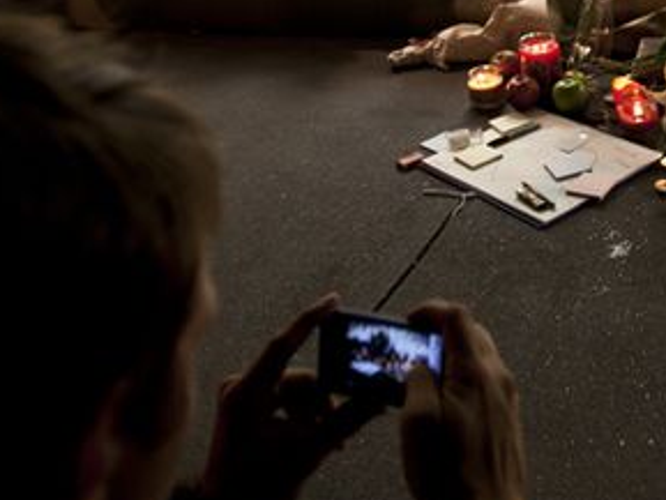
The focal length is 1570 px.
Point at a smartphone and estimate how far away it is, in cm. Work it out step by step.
Pixel: (376, 355)
Endpoints: (321, 353), (443, 358)
Apparent size = sqrt((443 - 321)**2 + (358 - 353)**2) = 122 px
True size ~ 10.5 cm
Distance from the camera = focal length * true size / apparent size = 1570 * 10.5 / 122 = 135.1 cm
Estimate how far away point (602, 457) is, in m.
1.645
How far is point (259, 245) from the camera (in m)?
1.997
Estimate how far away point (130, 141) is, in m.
1.023
